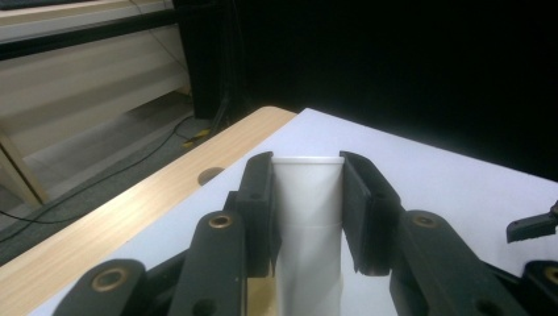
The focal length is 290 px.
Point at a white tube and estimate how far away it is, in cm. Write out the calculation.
Location: (308, 183)
Opposite edges: (282, 236), (340, 236)
Size in the image = 340 - 282 = 58 px
Physical size ≈ 2.0 cm
Distance from the camera = focal length · physical size / size in the image = 290 · 2.0 / 58 = 10.0 cm
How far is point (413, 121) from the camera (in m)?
0.829
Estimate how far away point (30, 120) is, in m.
1.140
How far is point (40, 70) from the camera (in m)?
1.113
